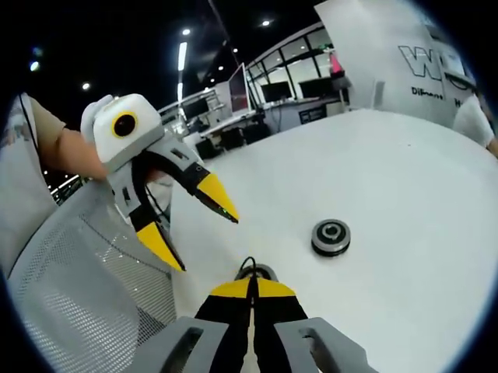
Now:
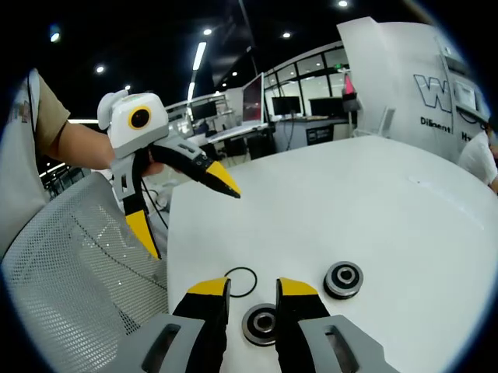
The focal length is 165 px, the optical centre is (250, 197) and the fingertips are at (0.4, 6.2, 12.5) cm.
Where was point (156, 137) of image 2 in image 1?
[149, 142]
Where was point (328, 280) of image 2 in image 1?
[313, 237]
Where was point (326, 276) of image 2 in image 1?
[312, 234]
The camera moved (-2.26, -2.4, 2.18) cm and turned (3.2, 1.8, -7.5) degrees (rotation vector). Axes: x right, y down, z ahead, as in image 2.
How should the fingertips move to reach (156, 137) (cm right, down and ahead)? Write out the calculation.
Same point in image 1: (149, 142)
Lens distortion: too large to triangulate
Depth ≈ 17.0 cm
Right of the camera ≈ -11.6 cm
Down from the camera ≈ -7.3 cm
Offset = (right, down, depth) - fingertips = (-11.6, -7.3, 17.0) - (0.4, 6.2, 12.5) = (-12.0, -13.5, 4.5) cm
Between the fingers? no
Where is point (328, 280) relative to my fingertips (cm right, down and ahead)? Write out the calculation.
Same point in image 1: (313, 237)
Lens distortion: too large to triangulate
Depth ≈ 13.5 cm
Right of the camera ≈ 7.7 cm
Down from the camera ≈ 8.3 cm
Offset = (right, down, depth) - fingertips = (7.7, 8.3, 13.5) - (0.4, 6.2, 12.5) = (7.3, 2.1, 1.0) cm
Between the fingers? no
